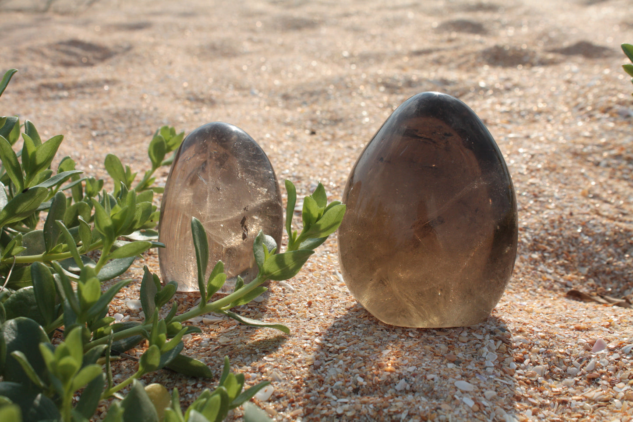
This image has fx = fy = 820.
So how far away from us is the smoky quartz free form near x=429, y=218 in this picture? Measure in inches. That's 11.2 in.
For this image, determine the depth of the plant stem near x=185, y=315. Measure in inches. About 10.2 in from the camera.
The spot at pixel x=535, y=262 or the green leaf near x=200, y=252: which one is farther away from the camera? the spot at pixel x=535, y=262
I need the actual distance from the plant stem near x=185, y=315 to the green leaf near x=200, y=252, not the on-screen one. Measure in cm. I get 2.1 cm.
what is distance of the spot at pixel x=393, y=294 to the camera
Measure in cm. Its depth is about 29.2 cm.
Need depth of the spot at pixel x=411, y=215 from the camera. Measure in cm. Maybe 28.5 cm.
